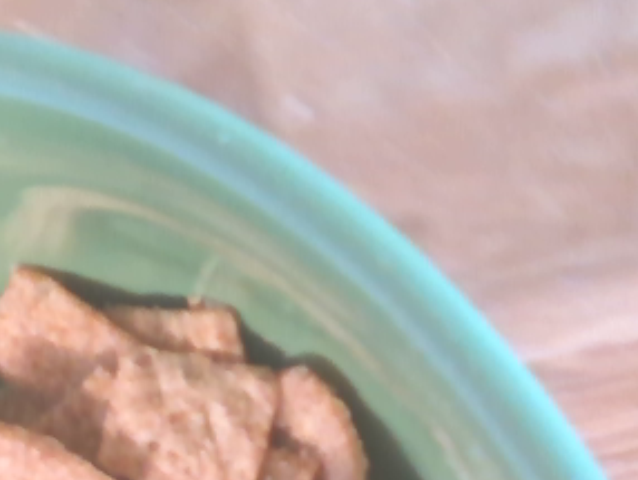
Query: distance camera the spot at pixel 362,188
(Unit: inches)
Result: 9.3 inches
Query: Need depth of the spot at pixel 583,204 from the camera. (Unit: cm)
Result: 23.2 centimeters
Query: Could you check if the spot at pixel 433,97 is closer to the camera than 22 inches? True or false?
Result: True
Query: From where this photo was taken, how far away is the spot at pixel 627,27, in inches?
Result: 9.1 inches
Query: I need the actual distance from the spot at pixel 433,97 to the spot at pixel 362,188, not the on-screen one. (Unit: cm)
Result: 2.0 centimeters
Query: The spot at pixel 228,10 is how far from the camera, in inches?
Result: 9.5 inches
